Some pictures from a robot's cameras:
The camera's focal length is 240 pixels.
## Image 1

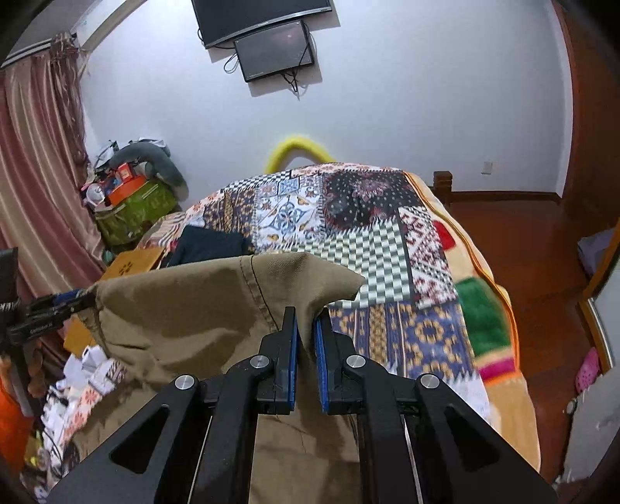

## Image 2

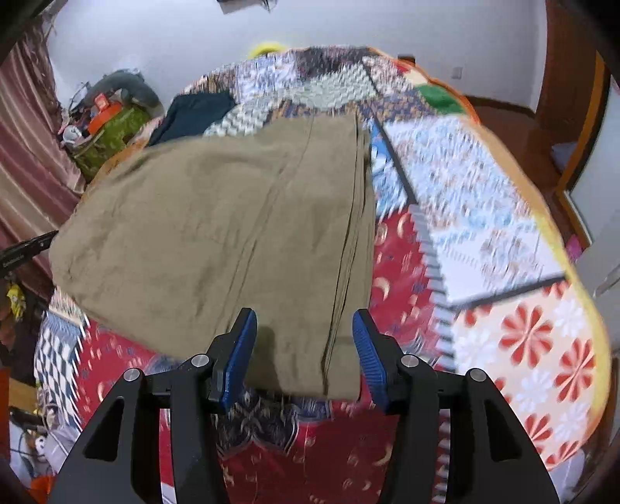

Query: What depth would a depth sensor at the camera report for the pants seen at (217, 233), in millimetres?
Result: approx. 167 mm
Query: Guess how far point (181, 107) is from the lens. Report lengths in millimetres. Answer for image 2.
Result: approx. 488 mm
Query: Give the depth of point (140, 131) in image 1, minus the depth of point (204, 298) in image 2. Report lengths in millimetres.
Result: 1150 mm
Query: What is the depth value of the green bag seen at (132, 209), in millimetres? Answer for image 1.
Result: approx. 1227 mm
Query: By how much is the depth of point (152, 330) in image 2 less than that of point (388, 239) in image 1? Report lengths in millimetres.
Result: 337 mm
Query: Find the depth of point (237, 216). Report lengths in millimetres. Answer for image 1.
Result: approx. 673 mm
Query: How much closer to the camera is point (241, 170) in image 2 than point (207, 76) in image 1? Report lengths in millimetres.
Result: 840 mm
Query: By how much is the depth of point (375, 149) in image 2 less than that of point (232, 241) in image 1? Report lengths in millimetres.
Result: 291 mm
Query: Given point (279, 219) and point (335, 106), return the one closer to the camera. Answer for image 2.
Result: point (279, 219)
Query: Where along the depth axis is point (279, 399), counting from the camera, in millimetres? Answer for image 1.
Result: approx. 64 mm
